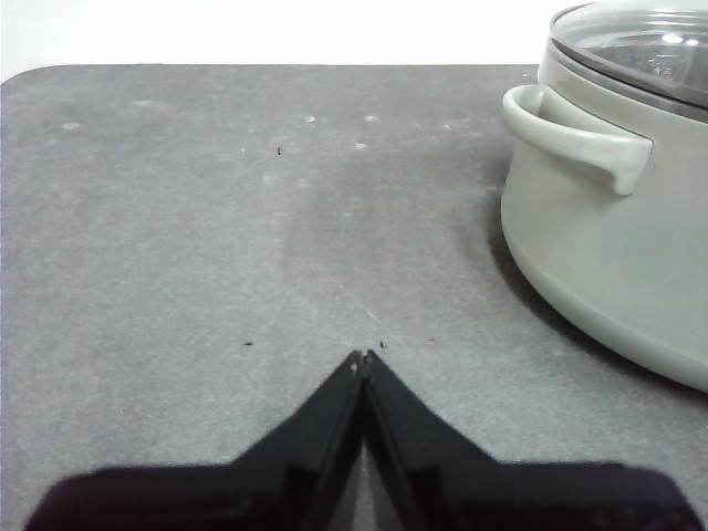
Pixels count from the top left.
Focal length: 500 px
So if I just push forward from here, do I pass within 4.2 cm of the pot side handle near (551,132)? no
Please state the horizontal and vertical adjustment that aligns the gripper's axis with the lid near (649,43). right by 18.7 cm, up by 9.3 cm
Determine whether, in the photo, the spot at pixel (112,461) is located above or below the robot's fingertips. below
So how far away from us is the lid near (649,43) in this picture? approximately 32.8 cm
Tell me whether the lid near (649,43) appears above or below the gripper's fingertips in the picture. above
